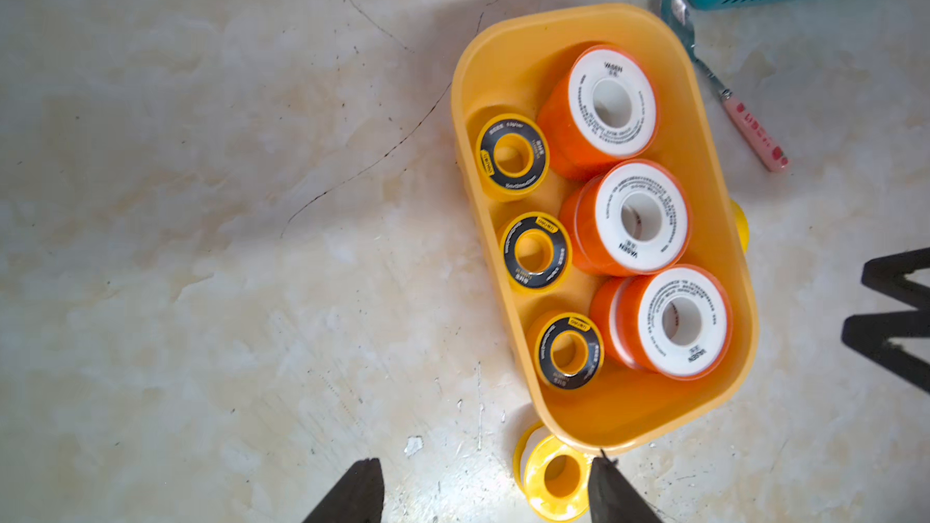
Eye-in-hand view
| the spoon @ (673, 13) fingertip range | 14.0 in |
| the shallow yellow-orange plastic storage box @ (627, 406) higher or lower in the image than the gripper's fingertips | higher |
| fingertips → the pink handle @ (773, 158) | 14.2 in |
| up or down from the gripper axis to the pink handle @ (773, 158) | up |
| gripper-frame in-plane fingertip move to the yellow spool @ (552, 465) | right 2.1 in; down 5.2 in |
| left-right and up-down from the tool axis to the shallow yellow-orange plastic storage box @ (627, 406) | right 4.0 in; down 3.4 in |
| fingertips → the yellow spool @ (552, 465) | 6.9 in |
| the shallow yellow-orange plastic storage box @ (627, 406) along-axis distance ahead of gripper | 4.4 in |
